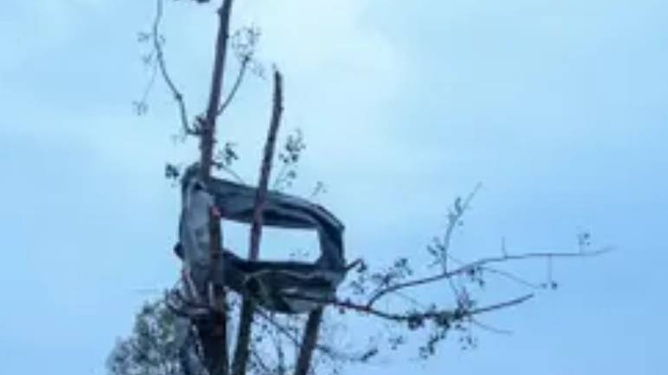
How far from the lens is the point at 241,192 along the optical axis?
60.8 feet

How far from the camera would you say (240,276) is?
18.0 m

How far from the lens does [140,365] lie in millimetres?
35918

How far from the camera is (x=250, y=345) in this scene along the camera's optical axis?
1835cm

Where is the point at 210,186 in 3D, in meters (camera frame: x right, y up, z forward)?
(-1.28, 0.01, 18.48)

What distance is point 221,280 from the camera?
1793 centimetres

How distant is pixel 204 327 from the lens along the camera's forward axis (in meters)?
18.2

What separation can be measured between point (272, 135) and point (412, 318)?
239cm

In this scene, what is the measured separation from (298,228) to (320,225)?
1.52ft

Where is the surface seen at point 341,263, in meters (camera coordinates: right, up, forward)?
(0.08, -0.77, 18.06)

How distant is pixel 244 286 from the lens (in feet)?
59.0

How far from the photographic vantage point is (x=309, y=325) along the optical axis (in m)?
18.4

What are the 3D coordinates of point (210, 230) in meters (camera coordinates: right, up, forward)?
(-1.25, -0.43, 18.00)

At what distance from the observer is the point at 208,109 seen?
62.6 feet
